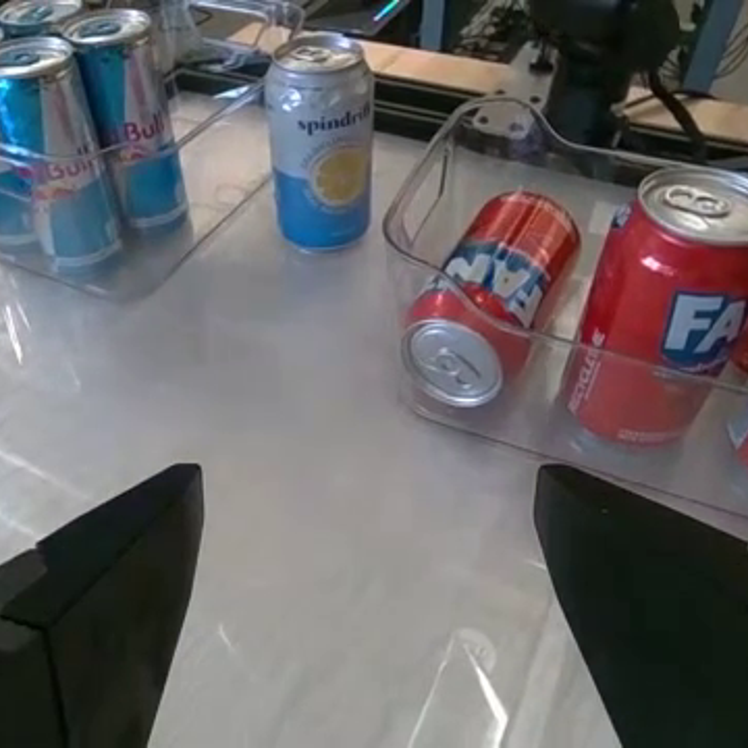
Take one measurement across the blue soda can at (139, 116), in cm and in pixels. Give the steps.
Real size ≈ 4.4 cm
Edges: (99, 130), (166, 108)
Size in the image = sqrt((166 - 99)^2 + (130 - 108)^2) = 71 px
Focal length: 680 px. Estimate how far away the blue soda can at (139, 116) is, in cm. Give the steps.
Distance = focal length * real size / size in the image = 680 * 4.4 / 71 = 42.1 cm
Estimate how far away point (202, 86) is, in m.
0.650
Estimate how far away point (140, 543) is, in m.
0.078
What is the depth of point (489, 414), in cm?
34.6
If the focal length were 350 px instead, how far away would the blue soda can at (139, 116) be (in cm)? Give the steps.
Distance = focal length * real size / size in the image = 350 * 4.4 / 71 = 21.7 cm
